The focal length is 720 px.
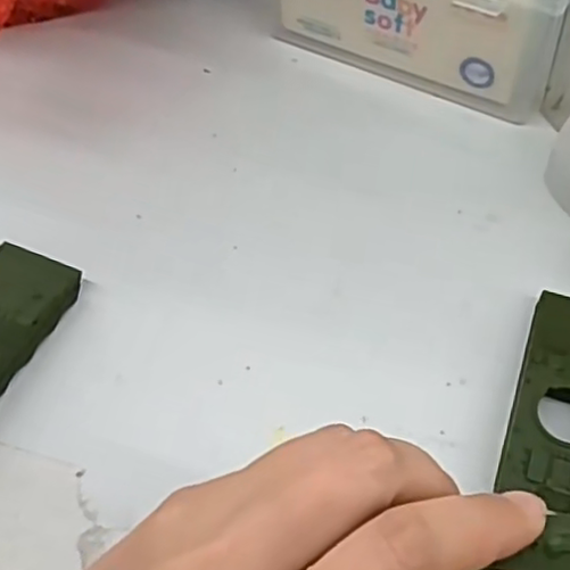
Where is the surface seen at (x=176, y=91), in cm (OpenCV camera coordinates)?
(-6.4, -11.6, 44.0)

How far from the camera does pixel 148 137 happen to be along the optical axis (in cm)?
42.1

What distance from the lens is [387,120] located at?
423mm

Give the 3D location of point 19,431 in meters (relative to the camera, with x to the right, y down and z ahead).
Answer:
(-0.113, 0.063, 0.321)

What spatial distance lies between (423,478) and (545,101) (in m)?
0.315

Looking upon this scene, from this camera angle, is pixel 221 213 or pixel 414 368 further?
pixel 221 213

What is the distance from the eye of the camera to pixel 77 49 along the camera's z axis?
1.521ft

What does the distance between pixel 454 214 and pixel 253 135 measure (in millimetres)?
125

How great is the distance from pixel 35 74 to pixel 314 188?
7.34 inches

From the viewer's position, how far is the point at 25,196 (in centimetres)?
40.0

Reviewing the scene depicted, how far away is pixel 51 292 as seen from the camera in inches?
13.69

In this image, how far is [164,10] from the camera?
0.487 metres

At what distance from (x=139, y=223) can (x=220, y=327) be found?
0.264 feet

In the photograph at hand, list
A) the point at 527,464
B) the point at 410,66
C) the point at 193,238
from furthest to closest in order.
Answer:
the point at 410,66 > the point at 193,238 > the point at 527,464

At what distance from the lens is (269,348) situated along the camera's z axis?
340 mm

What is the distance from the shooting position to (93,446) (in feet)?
1.032

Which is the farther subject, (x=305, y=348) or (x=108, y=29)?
(x=108, y=29)

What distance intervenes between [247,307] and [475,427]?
122 mm

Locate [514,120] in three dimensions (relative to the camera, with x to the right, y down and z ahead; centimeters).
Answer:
(13.5, -9.7, 41.4)

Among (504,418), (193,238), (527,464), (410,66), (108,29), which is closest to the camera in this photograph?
(527,464)

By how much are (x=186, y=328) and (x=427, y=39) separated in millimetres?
211

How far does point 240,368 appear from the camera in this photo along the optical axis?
0.334 meters

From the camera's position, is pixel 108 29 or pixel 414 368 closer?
pixel 414 368
